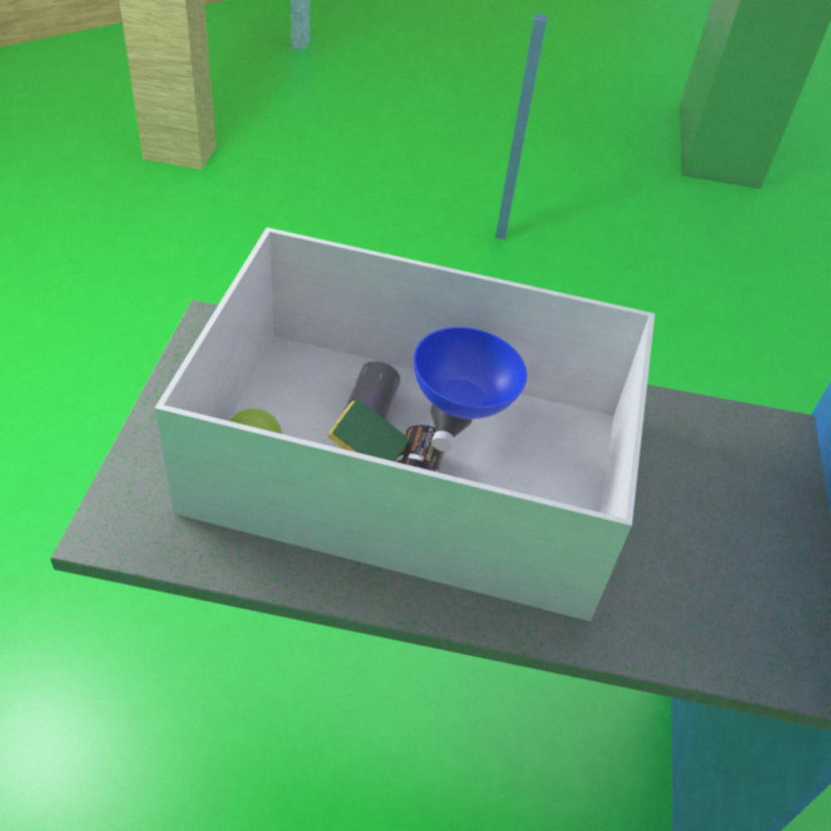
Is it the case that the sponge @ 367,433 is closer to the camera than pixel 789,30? yes
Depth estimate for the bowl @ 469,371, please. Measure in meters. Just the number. 1.38
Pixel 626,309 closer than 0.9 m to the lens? no
